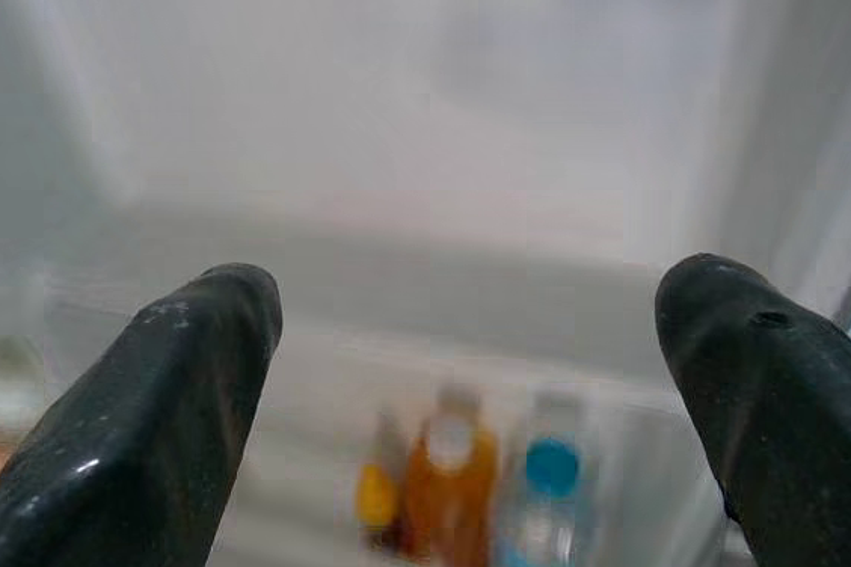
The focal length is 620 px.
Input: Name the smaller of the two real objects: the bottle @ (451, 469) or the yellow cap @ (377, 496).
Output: The yellow cap
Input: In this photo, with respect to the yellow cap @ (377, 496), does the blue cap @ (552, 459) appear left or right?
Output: Right
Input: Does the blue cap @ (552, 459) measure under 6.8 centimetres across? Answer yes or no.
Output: Yes
